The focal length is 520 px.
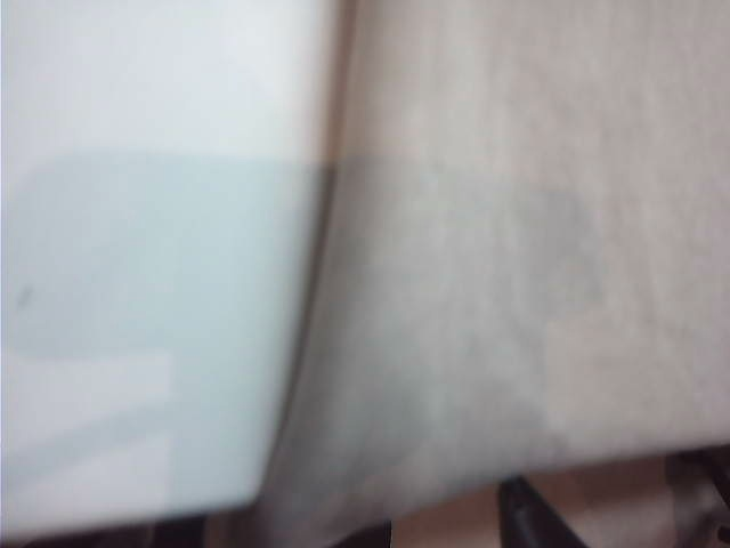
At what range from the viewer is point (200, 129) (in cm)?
7.0

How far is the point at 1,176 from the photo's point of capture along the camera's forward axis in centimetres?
5.9

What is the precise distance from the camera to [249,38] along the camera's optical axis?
0.241ft

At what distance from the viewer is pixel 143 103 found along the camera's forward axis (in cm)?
6.7

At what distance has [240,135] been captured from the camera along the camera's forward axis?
73mm

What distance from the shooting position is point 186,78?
69 millimetres

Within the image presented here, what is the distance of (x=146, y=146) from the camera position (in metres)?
0.07

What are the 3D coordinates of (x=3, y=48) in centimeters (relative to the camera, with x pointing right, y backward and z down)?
(-4.2, -5.9, -2.6)

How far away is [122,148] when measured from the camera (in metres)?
0.07

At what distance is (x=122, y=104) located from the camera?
65 millimetres
